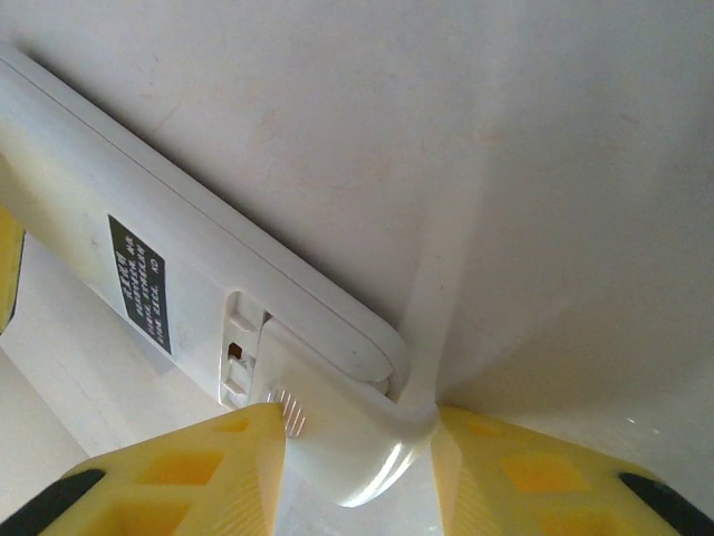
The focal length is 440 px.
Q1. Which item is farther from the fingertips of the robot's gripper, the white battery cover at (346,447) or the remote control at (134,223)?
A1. remote control

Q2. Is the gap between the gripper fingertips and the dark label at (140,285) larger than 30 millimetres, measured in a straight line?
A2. yes

